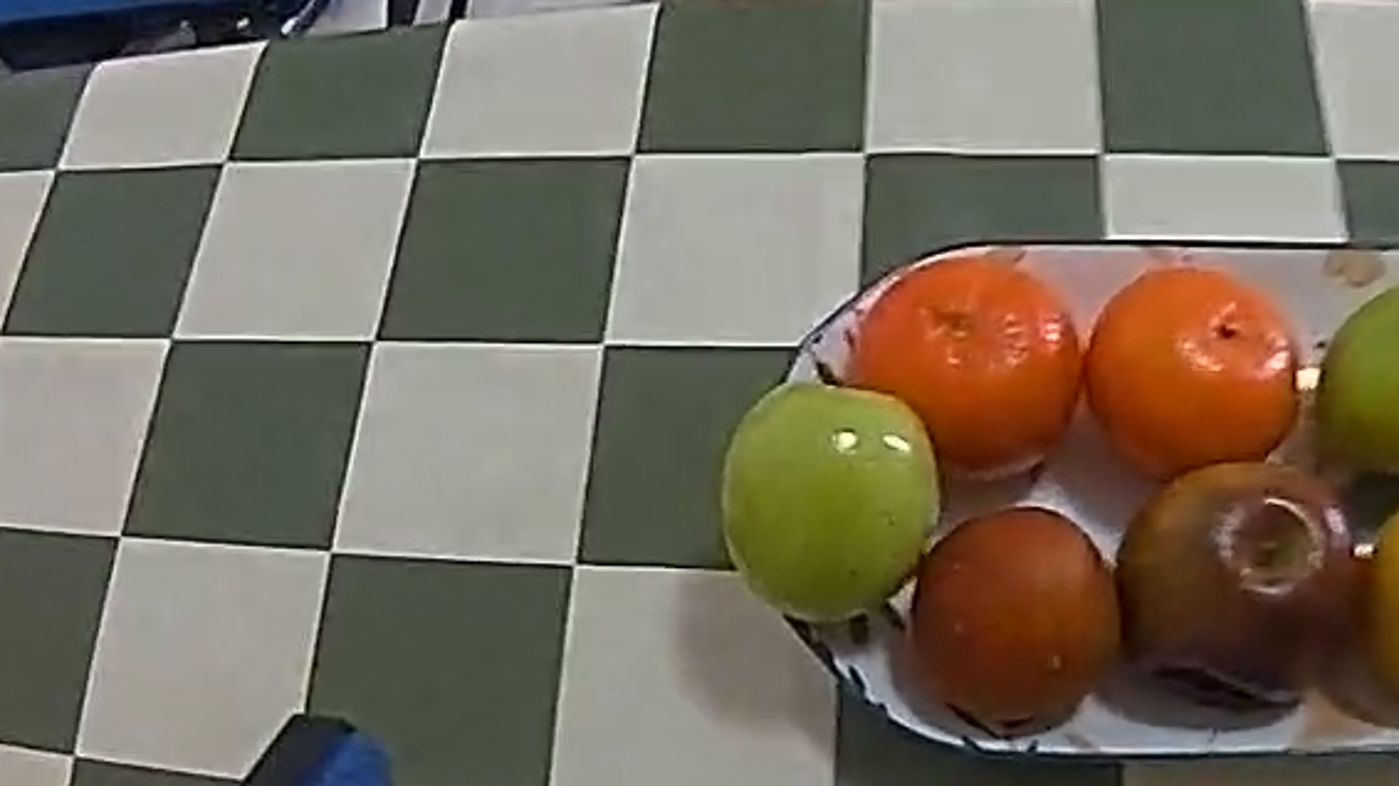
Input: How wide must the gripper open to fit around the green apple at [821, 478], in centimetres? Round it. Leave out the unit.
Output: 5
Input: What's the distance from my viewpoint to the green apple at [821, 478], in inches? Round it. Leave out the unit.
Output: 15
